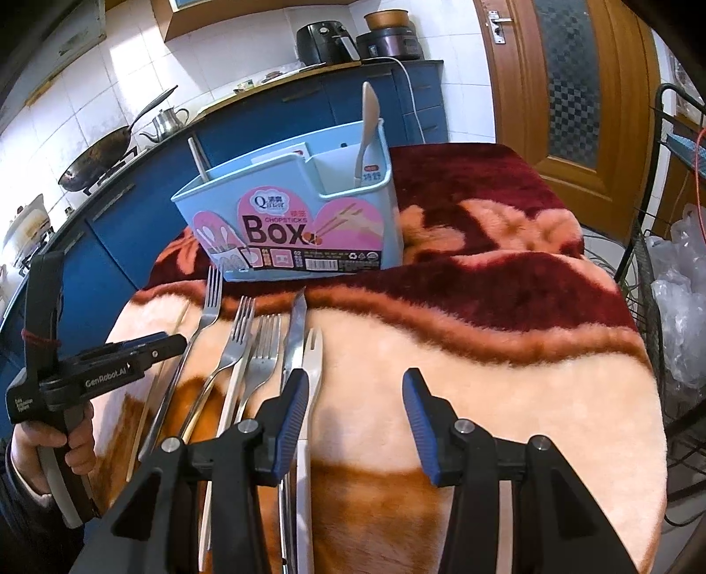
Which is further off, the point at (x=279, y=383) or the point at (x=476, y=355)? Checking the point at (x=279, y=383) against the point at (x=476, y=355), the farther from the camera turns out to be the point at (x=279, y=383).
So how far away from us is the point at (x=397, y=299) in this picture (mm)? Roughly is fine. The range from the camera to the point at (x=397, y=299) is 185 mm.
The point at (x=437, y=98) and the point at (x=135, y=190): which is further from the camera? Between the point at (x=437, y=98) and the point at (x=135, y=190), the greater distance from the camera belongs to the point at (x=437, y=98).
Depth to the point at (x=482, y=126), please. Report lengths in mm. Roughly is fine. The estimated depth of the point at (x=482, y=126) from the camera is 1068 mm.
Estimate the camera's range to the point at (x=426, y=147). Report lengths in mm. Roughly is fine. The distance between the lens and the point at (x=426, y=147) is 383 mm.
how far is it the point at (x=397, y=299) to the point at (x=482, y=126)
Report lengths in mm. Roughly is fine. The estimated distance from the point at (x=482, y=126) to the point at (x=397, y=299) is 1441 mm.
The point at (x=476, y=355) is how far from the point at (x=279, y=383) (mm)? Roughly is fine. The 3D distance between the point at (x=279, y=383) and the point at (x=476, y=355) comes to 122 mm.
